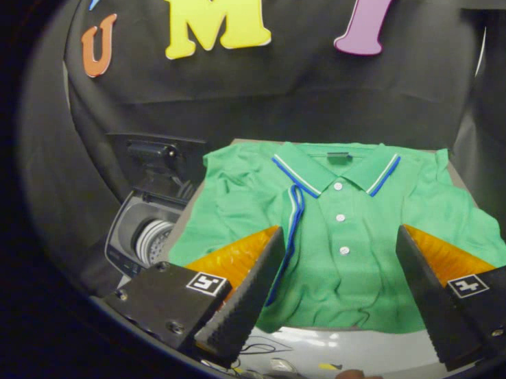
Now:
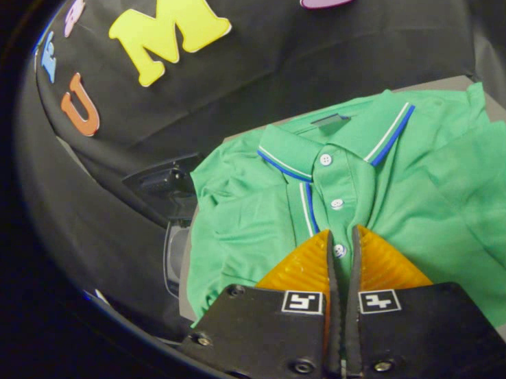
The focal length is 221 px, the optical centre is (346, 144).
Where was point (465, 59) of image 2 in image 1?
[448, 136]
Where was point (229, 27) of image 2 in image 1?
[268, 40]
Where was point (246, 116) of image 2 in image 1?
[241, 123]
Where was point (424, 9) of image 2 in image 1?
[432, 82]
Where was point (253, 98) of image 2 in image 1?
[255, 109]
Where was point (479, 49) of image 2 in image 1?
[464, 128]
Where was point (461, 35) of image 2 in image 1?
[453, 113]
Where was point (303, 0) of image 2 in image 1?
[337, 41]
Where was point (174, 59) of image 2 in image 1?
[207, 46]
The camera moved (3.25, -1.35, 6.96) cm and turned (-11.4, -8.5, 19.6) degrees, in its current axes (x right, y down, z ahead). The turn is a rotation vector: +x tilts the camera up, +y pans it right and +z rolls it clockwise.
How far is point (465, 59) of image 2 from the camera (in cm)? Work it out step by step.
Same point in image 1: (448, 136)
Lens distortion: too large to triangulate
Estimated depth ≈ 58.7 cm
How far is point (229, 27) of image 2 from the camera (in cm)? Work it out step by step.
Same point in image 1: (268, 40)
Lens distortion: too large to triangulate
Estimated depth ≈ 42.1 cm
